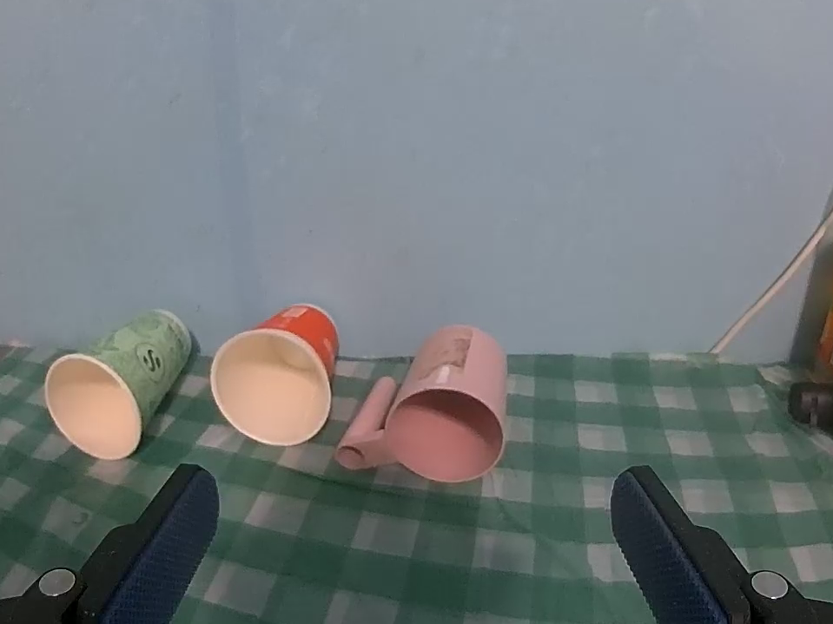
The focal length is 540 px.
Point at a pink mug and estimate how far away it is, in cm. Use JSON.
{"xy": [445, 423], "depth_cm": 37.7}
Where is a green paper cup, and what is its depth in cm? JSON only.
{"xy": [102, 390], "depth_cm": 38.2}
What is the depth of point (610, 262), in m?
0.424
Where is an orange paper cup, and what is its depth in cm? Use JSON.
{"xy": [271, 379], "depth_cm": 39.8}
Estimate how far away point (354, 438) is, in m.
0.349
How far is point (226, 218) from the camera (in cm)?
43.1
